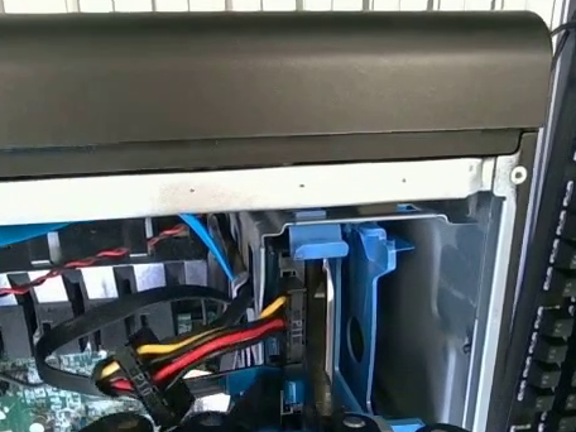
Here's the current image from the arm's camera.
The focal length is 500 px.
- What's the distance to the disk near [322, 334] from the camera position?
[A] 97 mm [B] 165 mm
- [B]
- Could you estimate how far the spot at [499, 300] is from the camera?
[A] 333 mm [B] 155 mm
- [B]
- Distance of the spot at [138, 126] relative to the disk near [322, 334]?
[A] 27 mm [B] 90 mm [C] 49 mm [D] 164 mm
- [B]
